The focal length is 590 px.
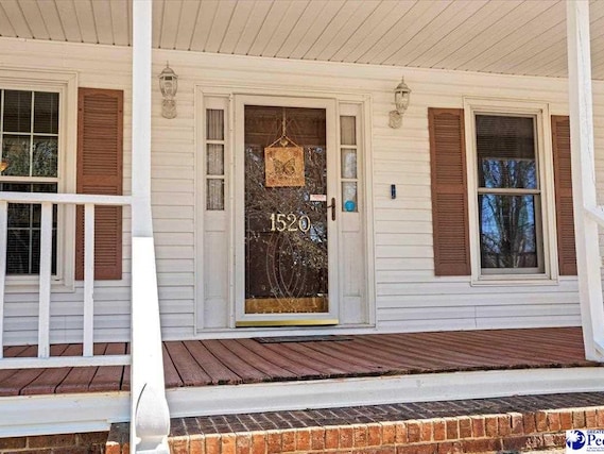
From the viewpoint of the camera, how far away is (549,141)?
5.28 meters

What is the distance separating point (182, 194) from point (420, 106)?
216 cm

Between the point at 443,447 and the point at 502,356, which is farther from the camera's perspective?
the point at 502,356

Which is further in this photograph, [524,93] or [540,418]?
[524,93]

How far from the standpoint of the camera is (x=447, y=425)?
2.60 m

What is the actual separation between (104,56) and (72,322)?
78.6 inches

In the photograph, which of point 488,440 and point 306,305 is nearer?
point 488,440

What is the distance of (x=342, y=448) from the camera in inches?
97.6

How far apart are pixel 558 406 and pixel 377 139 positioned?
8.90 ft

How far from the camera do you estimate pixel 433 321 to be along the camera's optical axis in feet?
16.2

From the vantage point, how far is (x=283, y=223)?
476 centimetres

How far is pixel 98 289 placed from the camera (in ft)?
14.2

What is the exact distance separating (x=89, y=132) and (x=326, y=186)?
1882 mm

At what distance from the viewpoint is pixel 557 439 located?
8.89 feet

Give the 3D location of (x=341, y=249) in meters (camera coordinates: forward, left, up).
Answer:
(4.83, -0.32, -0.18)

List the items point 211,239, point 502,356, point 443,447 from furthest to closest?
1. point 211,239
2. point 502,356
3. point 443,447

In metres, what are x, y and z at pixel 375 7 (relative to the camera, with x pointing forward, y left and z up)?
(3.98, -0.49, 1.48)

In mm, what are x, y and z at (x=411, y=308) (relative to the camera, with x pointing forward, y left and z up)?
(4918, -912, -682)

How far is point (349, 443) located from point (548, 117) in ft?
12.9

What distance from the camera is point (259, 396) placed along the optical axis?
109 inches

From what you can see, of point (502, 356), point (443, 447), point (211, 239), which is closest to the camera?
point (443, 447)

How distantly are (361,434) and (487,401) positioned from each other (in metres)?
0.82

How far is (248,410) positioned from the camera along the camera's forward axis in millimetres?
2742
